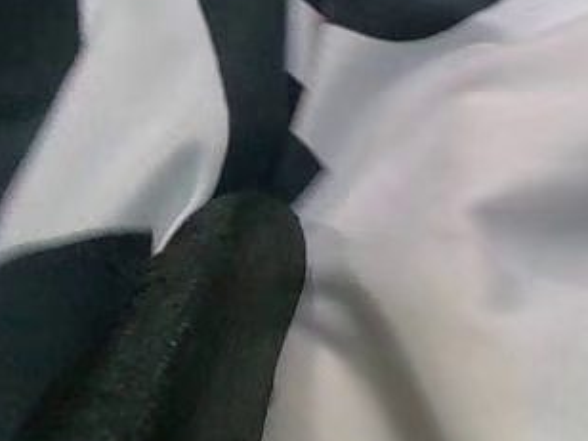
Work out which of pixel (x=210, y=285) and pixel (x=396, y=4) is closer to the camera. Answer: pixel (x=210, y=285)
Give an estimate of the distance between pixel (x=403, y=260) and pixel (x=79, y=88). In cm, please. Answer: 6
I'd like the distance from the camera to pixel (x=226, y=115). In cm, please. Answer: 11
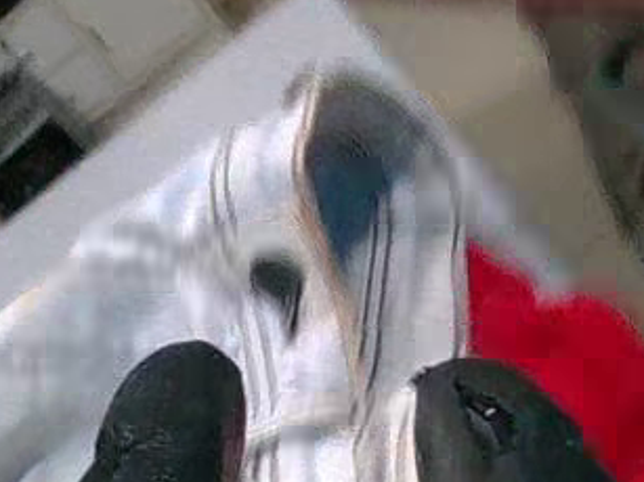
Work out which of pixel (x=351, y=361) and pixel (x=443, y=457) is closer to the camera. Answer: pixel (x=443, y=457)
Give an estimate of the distance between pixel (x=443, y=457) and pixel (x=357, y=361). In cm, please. Answer: 14
I'd like the distance from the camera to pixel (x=105, y=353). In cm, please. Answer: 24
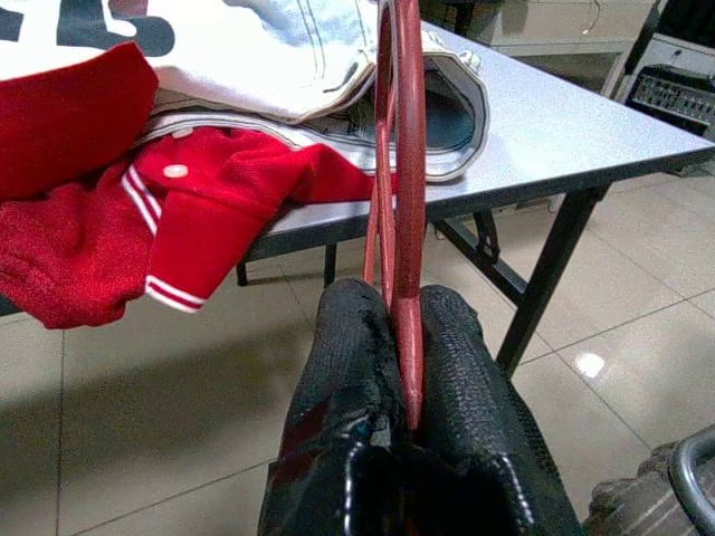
Work out which of pixel (x=445, y=86) and pixel (x=174, y=277) is closer to the camera. Answer: pixel (x=174, y=277)
Give an estimate of the distance between pixel (x=509, y=428) and pixel (x=174, y=277). In cm, please. Answer: 18
I'd like the distance from the camera to pixel (x=371, y=54). In cm, please. Answer: 26
